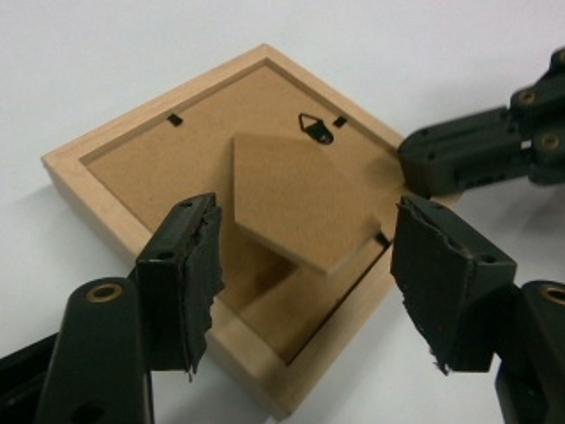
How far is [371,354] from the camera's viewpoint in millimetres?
147

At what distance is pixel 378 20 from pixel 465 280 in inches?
10.59

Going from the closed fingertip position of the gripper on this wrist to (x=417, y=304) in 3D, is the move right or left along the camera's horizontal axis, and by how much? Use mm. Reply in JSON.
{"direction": "right", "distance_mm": 25}

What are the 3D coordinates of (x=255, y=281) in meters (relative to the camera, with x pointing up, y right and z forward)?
(-0.023, -0.009, 0.126)

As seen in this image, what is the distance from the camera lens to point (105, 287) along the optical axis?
0.224ft

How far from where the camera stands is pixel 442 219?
0.280 feet

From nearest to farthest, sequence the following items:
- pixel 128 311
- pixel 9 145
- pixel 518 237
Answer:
pixel 128 311 → pixel 9 145 → pixel 518 237

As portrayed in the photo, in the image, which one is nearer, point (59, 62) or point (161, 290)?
point (161, 290)

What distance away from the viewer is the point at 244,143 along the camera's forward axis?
0.149 meters

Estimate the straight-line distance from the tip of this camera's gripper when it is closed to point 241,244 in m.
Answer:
0.029

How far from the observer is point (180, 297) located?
2.79 inches

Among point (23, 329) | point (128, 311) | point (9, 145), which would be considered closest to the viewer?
point (128, 311)

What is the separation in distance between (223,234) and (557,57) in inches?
5.40

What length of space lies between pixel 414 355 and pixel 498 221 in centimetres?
9.1

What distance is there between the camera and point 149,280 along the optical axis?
0.228 feet

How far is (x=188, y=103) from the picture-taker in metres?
0.164

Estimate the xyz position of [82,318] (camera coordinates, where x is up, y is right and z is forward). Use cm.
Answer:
(-1.7, -3.2, 6.0)

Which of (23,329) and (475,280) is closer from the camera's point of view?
(475,280)

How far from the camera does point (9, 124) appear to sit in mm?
177

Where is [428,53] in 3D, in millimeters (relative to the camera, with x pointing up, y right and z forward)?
(112, 103, 273)

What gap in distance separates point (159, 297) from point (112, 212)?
0.068 meters

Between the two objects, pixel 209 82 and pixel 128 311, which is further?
pixel 209 82

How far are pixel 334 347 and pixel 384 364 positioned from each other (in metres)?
0.040

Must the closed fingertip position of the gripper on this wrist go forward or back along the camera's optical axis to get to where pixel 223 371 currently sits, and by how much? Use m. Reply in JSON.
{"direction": "forward", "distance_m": 0.021}

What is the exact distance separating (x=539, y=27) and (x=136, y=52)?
327mm

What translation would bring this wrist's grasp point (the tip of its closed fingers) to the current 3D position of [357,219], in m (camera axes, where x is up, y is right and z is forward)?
(0.005, 0.016, 0.003)

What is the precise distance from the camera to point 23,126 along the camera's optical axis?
178 millimetres
